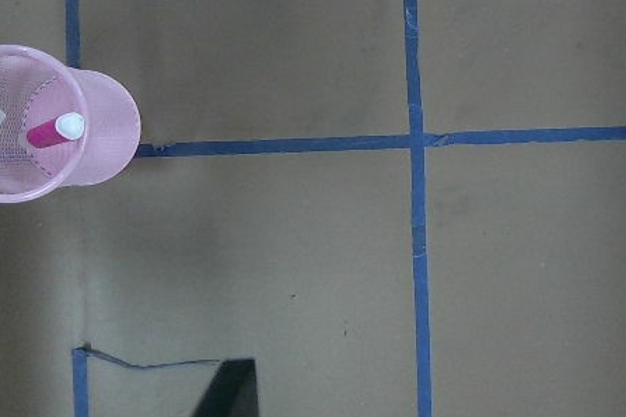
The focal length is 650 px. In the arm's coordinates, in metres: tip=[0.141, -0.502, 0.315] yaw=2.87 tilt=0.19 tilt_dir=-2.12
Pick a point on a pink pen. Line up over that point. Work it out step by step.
Pink pen: at (62, 129)
Where the gripper would land: (400, 246)
Error right in the image ≈ -0.187 m
Error up in the image ≈ 0.080 m
Image right, in the arm's axes = (cos(yaw), sin(yaw)) = (cos(2.87), sin(2.87)) = (-0.963, 0.268)
Image up, in the arm's axes = (-sin(yaw), cos(yaw)) = (-0.268, -0.963)
Move = error right × image right + error up × image up = -0.187 × (-0.963, 0.268) + 0.080 × (-0.268, -0.963) = (0.159, -0.127) m
Goal = tip + move = (0.141, -0.502) + (0.159, -0.127) = (0.300, -0.629) m
Distance to move = √(0.159² + (-0.127)²) = 0.203 m
Lined up already (within 0.02 m)? 0.203 ≥ 0.02, so no
